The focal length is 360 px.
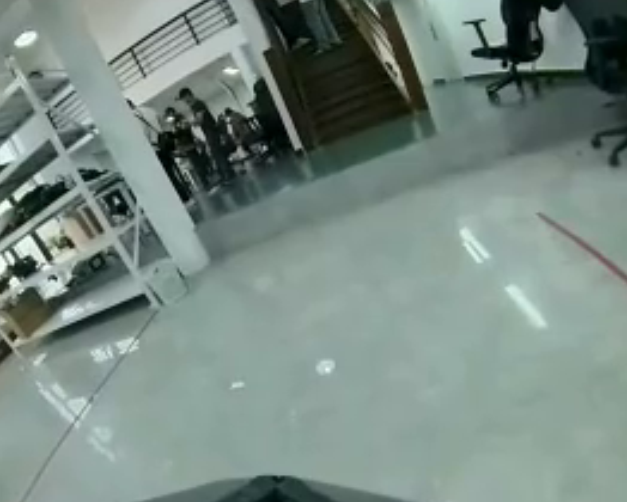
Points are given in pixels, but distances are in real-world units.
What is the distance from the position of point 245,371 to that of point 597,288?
1270 millimetres

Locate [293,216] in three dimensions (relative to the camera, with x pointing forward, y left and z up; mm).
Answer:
(2735, 150, 264)

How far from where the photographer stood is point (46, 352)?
2634 mm

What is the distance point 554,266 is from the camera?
46.75 inches

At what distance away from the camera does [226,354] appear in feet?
4.95

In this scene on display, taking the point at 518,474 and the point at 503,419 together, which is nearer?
the point at 518,474

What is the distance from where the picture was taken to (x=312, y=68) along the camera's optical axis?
4884 mm

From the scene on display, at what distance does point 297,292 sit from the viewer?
1783mm

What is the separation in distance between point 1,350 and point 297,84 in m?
4.81

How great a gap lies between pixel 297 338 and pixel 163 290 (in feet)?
4.73

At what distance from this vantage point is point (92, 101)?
7.604 feet

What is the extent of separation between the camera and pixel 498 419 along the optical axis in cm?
76.2

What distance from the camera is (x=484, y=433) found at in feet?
2.44

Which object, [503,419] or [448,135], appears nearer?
[503,419]

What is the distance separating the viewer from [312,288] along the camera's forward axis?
5.805 ft

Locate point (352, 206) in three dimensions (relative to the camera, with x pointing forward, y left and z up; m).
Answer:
(2.667, -0.288, 0.325)

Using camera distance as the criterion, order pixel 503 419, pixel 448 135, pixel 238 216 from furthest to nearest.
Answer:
pixel 238 216, pixel 448 135, pixel 503 419

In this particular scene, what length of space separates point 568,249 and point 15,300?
399.4 centimetres

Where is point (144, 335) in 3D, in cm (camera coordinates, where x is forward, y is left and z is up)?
(206.9, 105.8, -51.6)

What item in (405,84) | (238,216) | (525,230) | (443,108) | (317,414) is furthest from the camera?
(405,84)

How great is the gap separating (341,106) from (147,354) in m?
3.76

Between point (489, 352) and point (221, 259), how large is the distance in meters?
2.27

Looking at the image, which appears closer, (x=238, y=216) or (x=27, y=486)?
(x=27, y=486)
